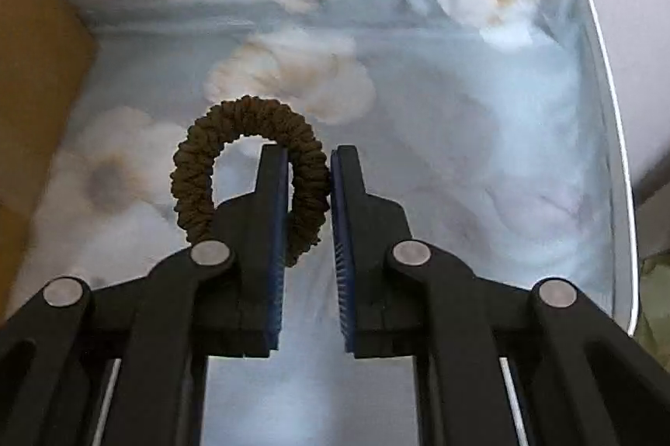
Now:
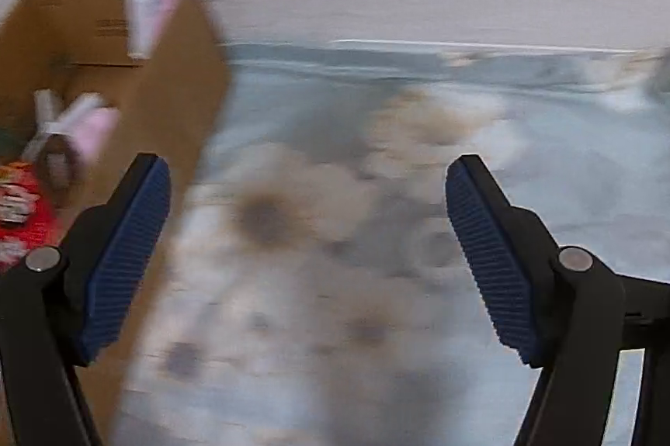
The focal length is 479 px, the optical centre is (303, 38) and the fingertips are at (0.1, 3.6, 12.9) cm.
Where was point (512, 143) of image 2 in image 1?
[361, 92]
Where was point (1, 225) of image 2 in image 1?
out of view
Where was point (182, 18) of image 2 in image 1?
out of view
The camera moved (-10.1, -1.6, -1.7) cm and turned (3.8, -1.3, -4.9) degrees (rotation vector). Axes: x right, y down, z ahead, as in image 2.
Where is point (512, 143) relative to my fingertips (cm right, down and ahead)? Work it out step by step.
Match in image 1: (361, 92)
Lens distortion: too large to triangulate
Depth by eye ≈ 29.0 cm
Right of the camera ≈ 13.8 cm
Down from the camera ≈ 7.0 cm
From the fingertips = (right, down, depth) − fingertips = (13.8, 7.0, 29.0) − (0.1, 3.6, 12.9) = (13.7, 3.4, 16.1) cm
Between the fingers? no
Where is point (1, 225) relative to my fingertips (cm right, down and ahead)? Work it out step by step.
Match in image 1: out of view, so can't triangulate
Depth by eye ≈ 23.4 cm
Right of the camera ≈ -18.5 cm
Down from the camera ≈ 11.4 cm
From the fingertips = (right, down, depth) − fingertips = (-18.5, 11.4, 23.4) − (0.1, 3.6, 12.9) = (-18.6, 7.8, 10.5) cm
Between the fingers? no
